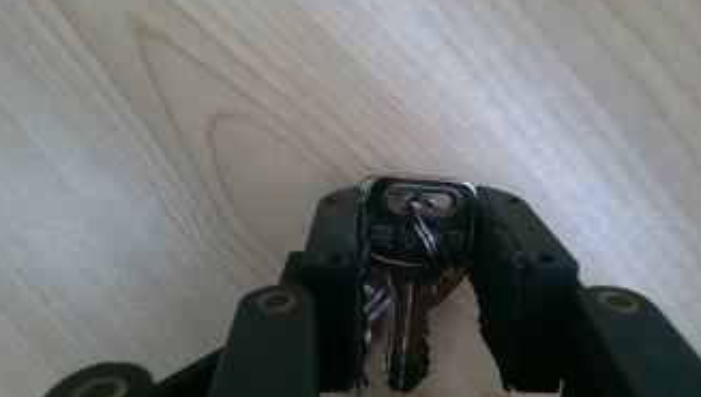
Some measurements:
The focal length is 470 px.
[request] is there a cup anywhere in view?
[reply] no, there's no cup in view.
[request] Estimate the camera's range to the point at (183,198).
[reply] 4.8 inches
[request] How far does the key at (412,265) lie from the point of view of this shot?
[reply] 3.6 inches
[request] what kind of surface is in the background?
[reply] light wood-grain surface
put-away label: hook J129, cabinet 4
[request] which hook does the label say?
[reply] hook J129
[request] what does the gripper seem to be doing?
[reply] gripping some keys
